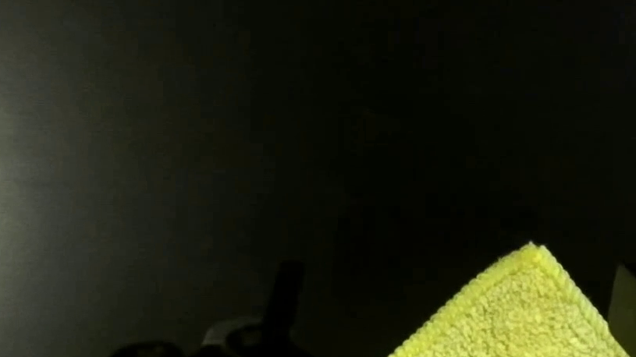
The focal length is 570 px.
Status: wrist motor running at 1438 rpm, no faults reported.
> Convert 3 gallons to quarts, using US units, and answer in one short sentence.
3 US gallons is equal to 12 US quarts.
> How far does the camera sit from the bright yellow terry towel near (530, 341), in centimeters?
19
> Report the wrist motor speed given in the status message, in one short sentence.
The wrist motor is running at 1438 rpm.
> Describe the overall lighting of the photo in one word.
Dark
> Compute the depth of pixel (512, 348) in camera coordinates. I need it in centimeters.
19
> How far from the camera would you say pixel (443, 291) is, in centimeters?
19
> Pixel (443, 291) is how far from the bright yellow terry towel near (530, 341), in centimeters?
3
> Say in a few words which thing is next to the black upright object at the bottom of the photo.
A small pale object
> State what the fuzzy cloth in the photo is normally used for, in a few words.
Wiping and drying surfaces
